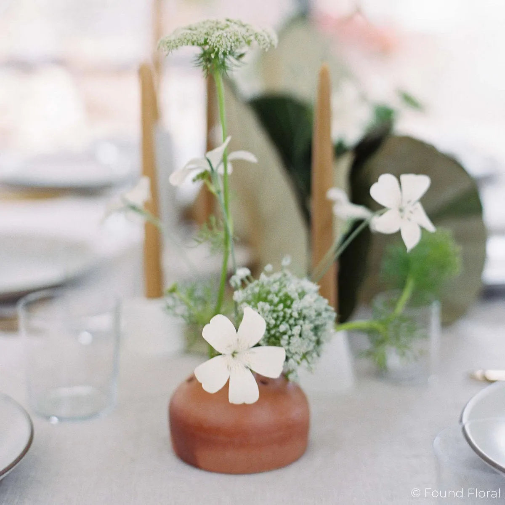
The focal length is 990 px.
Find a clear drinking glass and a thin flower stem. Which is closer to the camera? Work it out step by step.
Clear drinking glass: at (70, 353), depth ≈ 76.9 cm
Thin flower stem: at (226, 199), depth ≈ 65.9 cm
Depths: 65.9 < 76.9
Answer: thin flower stem
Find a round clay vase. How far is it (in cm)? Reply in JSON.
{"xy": [239, 427], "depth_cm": 65.7}
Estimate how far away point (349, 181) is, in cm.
89.7
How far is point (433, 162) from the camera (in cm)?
89.3
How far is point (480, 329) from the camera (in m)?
0.912
